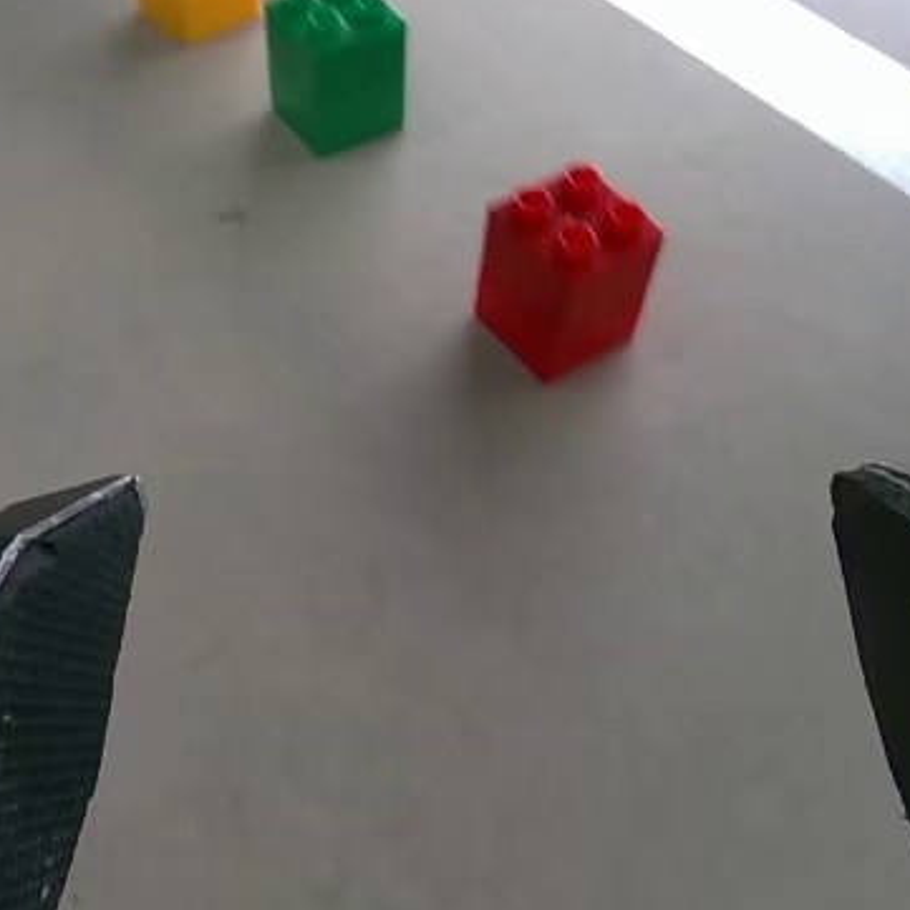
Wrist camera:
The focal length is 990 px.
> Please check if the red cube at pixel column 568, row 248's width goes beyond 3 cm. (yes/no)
Yes
